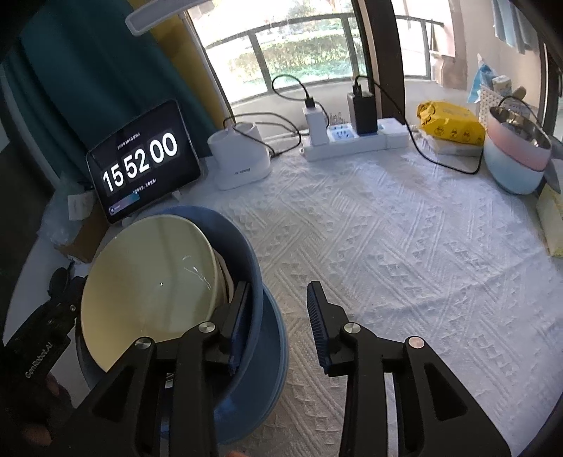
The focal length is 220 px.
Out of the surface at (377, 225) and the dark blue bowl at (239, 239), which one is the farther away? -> surface at (377, 225)
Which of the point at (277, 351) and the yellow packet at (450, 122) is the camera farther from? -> yellow packet
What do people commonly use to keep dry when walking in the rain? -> An umbrella
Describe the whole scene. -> A table with a pale patterned surface stands by a window, with nested dishes on the left near the dark fingers of a gripper. Behind them are a screen showing large white digits, a white power strip with plugs and cables, and a yellow packet. More bowls are stacked at the right edge, and a teal curtain hangs at the upper left.
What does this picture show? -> It shows a gripper over a pale patterned tabletop, next to a stack of bowls and dishes, with a digital display, a power strip and a yellow packet further back.
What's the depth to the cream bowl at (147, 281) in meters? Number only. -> 0.161
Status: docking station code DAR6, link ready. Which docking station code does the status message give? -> DAR6
